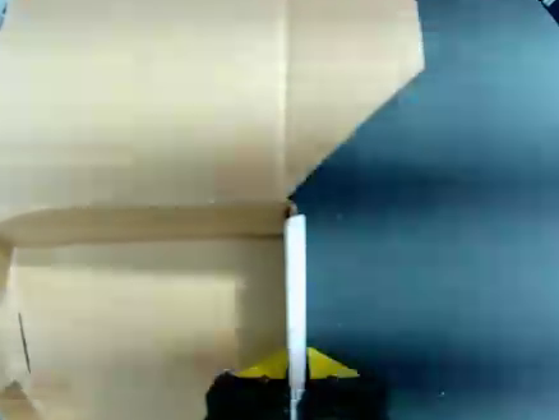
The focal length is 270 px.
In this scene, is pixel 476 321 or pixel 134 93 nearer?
pixel 476 321

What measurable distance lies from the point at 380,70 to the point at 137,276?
16.7 centimetres

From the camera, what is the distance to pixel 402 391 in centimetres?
9.7

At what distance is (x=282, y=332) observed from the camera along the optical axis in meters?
0.10

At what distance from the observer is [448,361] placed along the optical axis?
0.324 ft

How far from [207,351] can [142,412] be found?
0.06 meters

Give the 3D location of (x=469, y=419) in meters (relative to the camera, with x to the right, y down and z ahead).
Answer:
(0.113, 0.120, 0.090)

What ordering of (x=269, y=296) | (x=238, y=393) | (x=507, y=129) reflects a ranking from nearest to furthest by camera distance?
(x=238, y=393) < (x=269, y=296) < (x=507, y=129)

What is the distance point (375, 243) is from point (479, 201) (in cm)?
6.8

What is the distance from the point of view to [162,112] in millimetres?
129

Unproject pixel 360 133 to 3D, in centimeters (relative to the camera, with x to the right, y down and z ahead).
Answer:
(3.9, -3.8, 12.3)

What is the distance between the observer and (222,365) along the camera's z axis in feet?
0.32

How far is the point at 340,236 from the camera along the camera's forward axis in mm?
113

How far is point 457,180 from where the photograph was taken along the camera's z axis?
0.12 m

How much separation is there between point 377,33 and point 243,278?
0.17 m

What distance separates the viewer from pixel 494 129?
123mm

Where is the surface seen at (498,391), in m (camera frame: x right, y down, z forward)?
(0.134, 0.105, 0.092)

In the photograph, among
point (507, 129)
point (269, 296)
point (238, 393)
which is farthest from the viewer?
point (507, 129)

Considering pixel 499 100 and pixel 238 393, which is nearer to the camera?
pixel 238 393

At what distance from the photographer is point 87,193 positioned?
12.3 cm

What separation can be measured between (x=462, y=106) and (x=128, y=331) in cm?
22.0

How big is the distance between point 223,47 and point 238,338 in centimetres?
15.4

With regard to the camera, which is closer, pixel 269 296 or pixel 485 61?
pixel 269 296
